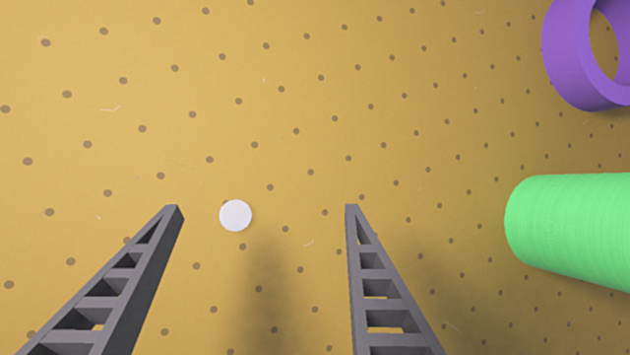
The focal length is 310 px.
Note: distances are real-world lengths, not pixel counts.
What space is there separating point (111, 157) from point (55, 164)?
2.5cm

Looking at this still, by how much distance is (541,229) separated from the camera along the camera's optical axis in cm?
20.4

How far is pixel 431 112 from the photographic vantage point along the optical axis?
0.705 feet

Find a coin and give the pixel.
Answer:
(235, 215)

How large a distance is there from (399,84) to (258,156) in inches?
4.24

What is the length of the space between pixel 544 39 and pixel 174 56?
0.272m

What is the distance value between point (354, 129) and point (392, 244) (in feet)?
0.263

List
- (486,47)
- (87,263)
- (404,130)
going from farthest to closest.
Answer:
1. (486,47)
2. (404,130)
3. (87,263)

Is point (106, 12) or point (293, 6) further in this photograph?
point (293, 6)

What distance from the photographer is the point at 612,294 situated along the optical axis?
10.30 inches

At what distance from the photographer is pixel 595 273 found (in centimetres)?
18.2

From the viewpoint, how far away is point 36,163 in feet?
0.497

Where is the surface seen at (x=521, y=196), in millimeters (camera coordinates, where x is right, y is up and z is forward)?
(151, -14, 224)

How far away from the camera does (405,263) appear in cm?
20.7

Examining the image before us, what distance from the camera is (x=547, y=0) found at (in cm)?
24.7

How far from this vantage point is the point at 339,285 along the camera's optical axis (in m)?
0.194

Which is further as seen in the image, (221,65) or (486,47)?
(486,47)

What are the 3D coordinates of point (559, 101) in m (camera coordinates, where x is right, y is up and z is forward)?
(0.199, 0.062, 0.249)
